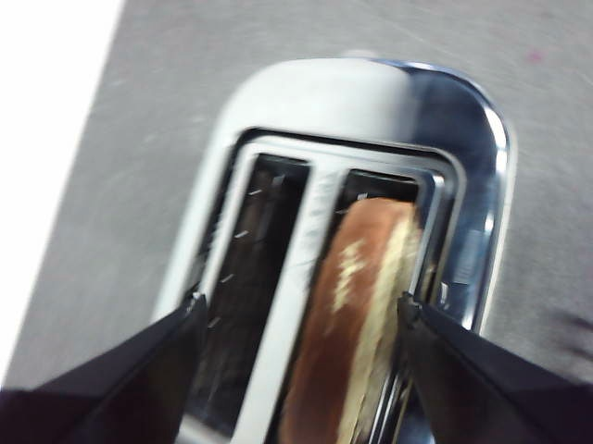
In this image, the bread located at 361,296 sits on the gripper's right.
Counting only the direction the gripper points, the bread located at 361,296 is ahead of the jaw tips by 22 mm.
